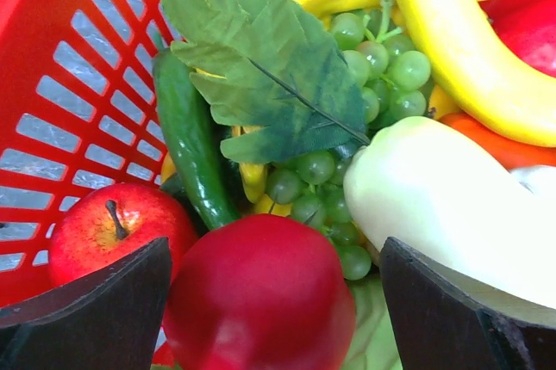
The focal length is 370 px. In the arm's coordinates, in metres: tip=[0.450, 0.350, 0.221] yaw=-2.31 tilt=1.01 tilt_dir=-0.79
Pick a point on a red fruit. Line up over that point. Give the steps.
Red fruit: pixel (260, 312)
Spot straight below the gripper: (275, 244)
Offset right in the image ~ -0.006 m
Offset up in the image ~ -0.023 m
Image right, in the arm's axes = (cos(yaw), sin(yaw)) = (cos(-2.31), sin(-2.31)) = (-0.674, -0.739)
Image up, in the arm's axes = (-sin(yaw), cos(yaw)) = (0.739, -0.674)
Move = offset right * image right + offset up * image up = -0.006 * (-0.674, -0.739) + (-0.023) * (0.739, -0.674) = (-0.013, 0.020) m
Target = tip + move = (0.450, 0.350) + (-0.013, 0.020) = (0.437, 0.370) m
Distance to move = sqrt((-0.013)**2 + 0.020**2) = 0.024 m
Lined up before the move (within 0.02 m)? 0.024 >= 0.02, so no
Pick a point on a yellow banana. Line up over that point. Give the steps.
Yellow banana: pixel (510, 81)
Spot straight below the gripper: (275, 244)
Offset right in the image ~ 0.115 m
Offset up in the image ~ 0.078 m
Image right, in the arm's axes = (cos(yaw), sin(yaw)) = (cos(-2.31), sin(-2.31)) = (-0.674, -0.739)
Image up, in the arm's axes = (-sin(yaw), cos(yaw)) = (0.739, -0.674)
Move = offset right * image right + offset up * image up = 0.115 * (-0.674, -0.739) + 0.078 * (0.739, -0.674) = (-0.020, -0.138) m
Target = tip + move = (0.450, 0.350) + (-0.020, -0.138) = (0.430, 0.212) m
Distance to move = sqrt((-0.020)**2 + (-0.138)**2) = 0.139 m
Lined up before the move (within 0.02 m)? 0.139 >= 0.02, so no
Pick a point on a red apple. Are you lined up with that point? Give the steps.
Red apple: pixel (117, 232)
Spot straight below the gripper: (275, 244)
Offset right in the image ~ -0.073 m
Offset up in the image ~ 0.006 m
Image right, in the arm's axes = (cos(yaw), sin(yaw)) = (cos(-2.31), sin(-2.31)) = (-0.674, -0.739)
Image up, in the arm's axes = (-sin(yaw), cos(yaw)) = (0.739, -0.674)
Move = offset right * image right + offset up * image up = -0.073 * (-0.674, -0.739) + 0.006 * (0.739, -0.674) = (0.054, 0.050) m
Target = tip + move = (0.450, 0.350) + (0.054, 0.050) = (0.504, 0.400) m
Distance to move = sqrt(0.054**2 + 0.050**2) = 0.074 m
Lined up (within 0.02 m)? 0.074 >= 0.02, so no
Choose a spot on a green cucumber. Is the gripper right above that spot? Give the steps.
Green cucumber: pixel (189, 140)
Spot straight below the gripper: (275, 244)
Offset right in the image ~ -0.042 m
Offset up in the image ~ 0.055 m
Image right, in the arm's axes = (cos(yaw), sin(yaw)) = (cos(-2.31), sin(-2.31)) = (-0.674, -0.739)
Image up, in the arm's axes = (-sin(yaw), cos(yaw)) = (0.739, -0.674)
Move = offset right * image right + offset up * image up = -0.042 * (-0.674, -0.739) + 0.055 * (0.739, -0.674) = (0.069, -0.006) m
Target = tip + move = (0.450, 0.350) + (0.069, -0.006) = (0.519, 0.344) m
Distance to move = sqrt(0.069**2 + (-0.006)**2) = 0.069 m
Lined up (within 0.02 m)? 0.069 >= 0.02, so no
